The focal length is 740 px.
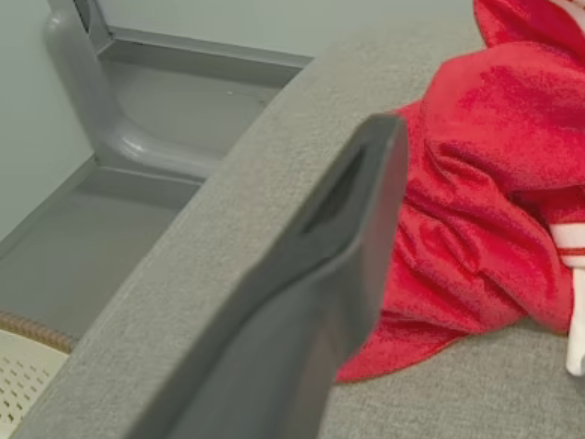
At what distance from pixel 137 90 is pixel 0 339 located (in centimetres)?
48.5

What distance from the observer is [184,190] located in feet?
2.919

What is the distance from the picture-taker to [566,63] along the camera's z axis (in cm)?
29.6

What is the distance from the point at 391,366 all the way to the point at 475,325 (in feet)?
0.125

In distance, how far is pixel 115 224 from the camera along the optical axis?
0.906 m

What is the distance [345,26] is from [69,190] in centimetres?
35.4

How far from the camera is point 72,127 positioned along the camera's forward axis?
0.870 m

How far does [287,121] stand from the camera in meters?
0.472

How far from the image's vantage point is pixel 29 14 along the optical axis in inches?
30.53

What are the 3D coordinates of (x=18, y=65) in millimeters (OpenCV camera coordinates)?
(-252, -150, 787)

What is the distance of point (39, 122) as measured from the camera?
83.1cm

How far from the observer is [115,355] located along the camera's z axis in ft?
1.228

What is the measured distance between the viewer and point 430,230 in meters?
0.308

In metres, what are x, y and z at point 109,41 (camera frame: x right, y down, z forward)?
(-0.248, -0.251, 1.113)

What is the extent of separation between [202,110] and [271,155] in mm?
619

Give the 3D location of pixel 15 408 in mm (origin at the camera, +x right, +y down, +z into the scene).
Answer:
(-229, 159, 763)
